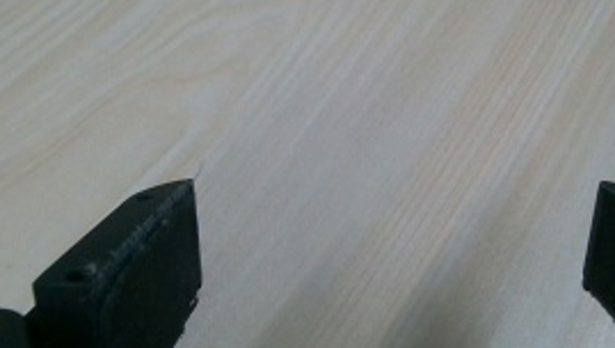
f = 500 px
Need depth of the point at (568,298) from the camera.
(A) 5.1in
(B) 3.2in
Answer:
A
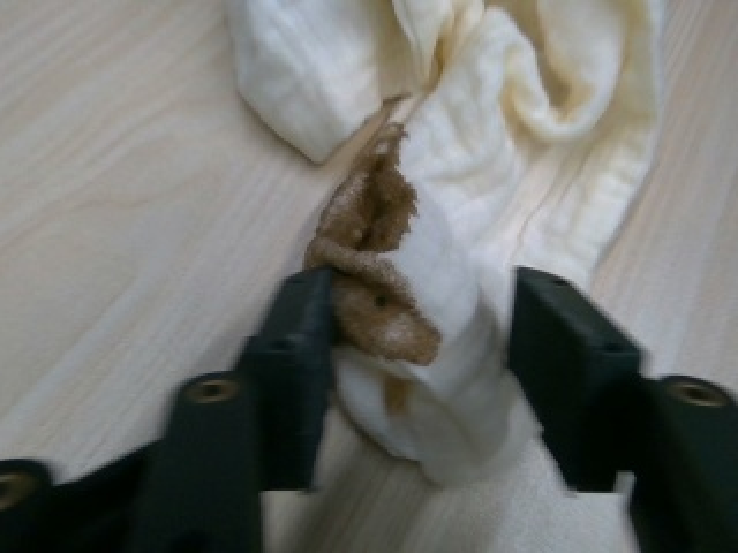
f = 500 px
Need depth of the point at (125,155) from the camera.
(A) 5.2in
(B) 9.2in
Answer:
A
